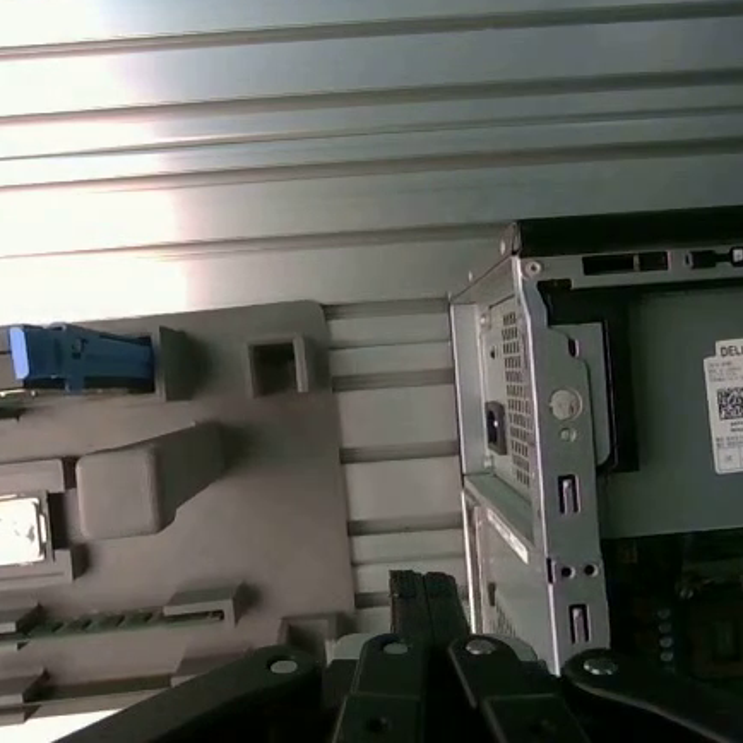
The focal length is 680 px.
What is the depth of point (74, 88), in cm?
38.1
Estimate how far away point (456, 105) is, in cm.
38.3
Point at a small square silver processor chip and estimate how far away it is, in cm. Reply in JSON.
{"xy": [14, 533], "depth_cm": 35.0}
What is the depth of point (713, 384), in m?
0.22
